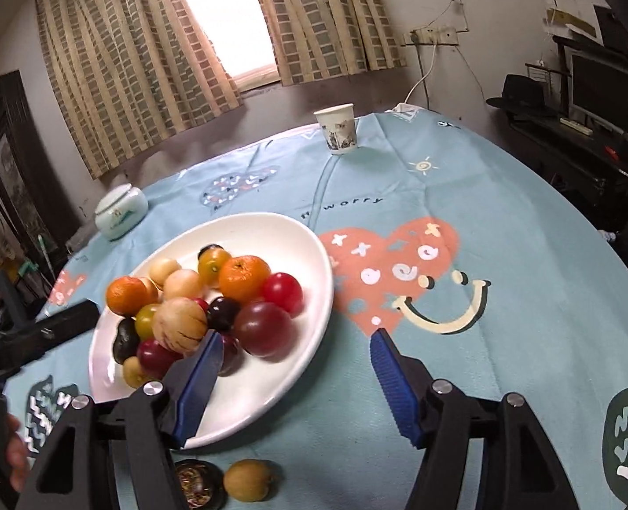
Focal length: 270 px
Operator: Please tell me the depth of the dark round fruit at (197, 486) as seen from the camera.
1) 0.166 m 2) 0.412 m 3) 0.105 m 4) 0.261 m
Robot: 3) 0.105 m
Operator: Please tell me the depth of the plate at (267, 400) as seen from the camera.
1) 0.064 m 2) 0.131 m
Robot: 2) 0.131 m
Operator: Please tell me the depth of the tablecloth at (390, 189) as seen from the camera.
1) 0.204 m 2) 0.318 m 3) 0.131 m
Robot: 2) 0.318 m
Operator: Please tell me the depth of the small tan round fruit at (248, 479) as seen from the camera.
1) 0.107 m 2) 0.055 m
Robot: 1) 0.107 m
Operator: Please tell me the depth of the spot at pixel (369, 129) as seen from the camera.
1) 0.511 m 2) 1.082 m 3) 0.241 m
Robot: 1) 0.511 m
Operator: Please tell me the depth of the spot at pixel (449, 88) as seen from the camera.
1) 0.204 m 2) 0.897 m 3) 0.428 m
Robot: 2) 0.897 m
